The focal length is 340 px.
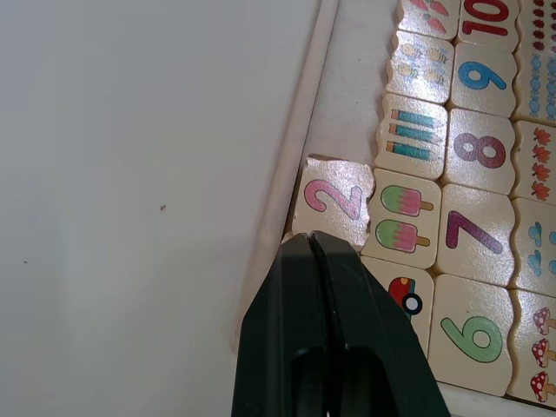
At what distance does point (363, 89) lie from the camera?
0.151 m

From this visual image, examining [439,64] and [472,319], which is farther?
[439,64]

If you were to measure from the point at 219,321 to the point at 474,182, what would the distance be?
0.363 feet

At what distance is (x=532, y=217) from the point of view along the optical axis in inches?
5.10

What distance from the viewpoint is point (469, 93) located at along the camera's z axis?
14.7 cm

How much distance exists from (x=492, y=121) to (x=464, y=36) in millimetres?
46

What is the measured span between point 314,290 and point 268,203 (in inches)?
2.58

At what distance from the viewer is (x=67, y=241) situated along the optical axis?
0.418 feet

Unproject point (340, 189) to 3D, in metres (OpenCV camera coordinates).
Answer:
(0.024, -0.007, 0.129)

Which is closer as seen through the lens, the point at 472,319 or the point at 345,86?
the point at 472,319

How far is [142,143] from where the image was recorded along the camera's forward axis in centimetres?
14.2

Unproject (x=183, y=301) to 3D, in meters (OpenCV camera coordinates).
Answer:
(-0.033, 0.033, 0.121)

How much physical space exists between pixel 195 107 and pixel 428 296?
0.119 m

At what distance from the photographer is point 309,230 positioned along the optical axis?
0.123m

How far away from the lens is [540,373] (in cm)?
11.2

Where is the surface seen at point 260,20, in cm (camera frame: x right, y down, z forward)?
(-0.9, -9.1, 16.5)

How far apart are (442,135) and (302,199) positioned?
65mm

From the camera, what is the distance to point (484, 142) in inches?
5.48

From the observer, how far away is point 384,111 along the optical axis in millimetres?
145

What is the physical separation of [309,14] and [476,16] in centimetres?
7.9

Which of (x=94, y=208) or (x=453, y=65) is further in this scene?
(x=453, y=65)
